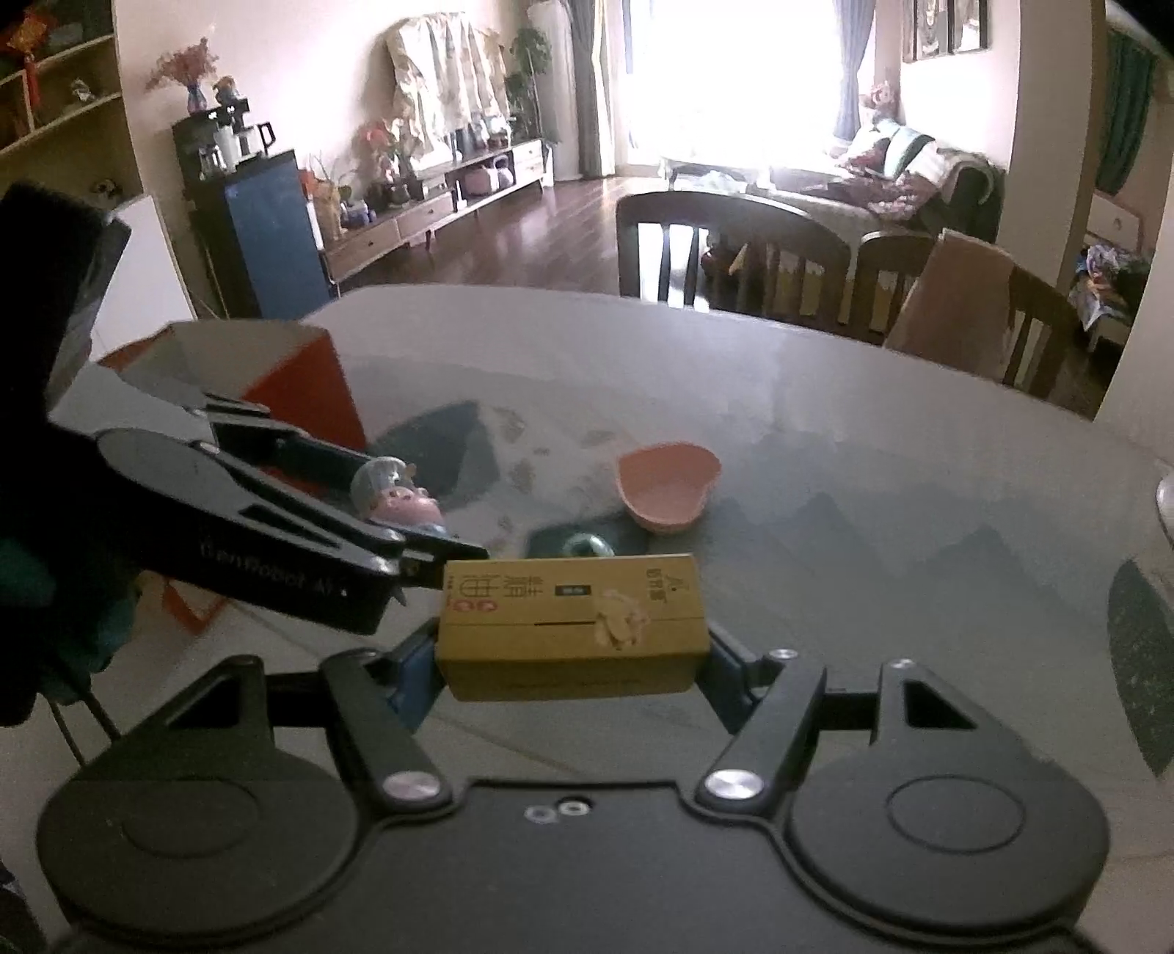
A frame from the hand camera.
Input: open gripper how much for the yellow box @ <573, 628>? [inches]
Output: 1.4 inches.
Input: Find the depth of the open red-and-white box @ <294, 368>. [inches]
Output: 12.8 inches.
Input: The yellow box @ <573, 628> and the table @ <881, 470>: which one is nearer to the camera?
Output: The yellow box.
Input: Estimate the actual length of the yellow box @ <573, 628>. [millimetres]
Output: 62 millimetres.
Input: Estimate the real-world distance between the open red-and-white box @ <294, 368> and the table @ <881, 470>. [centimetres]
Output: 42.2 centimetres.
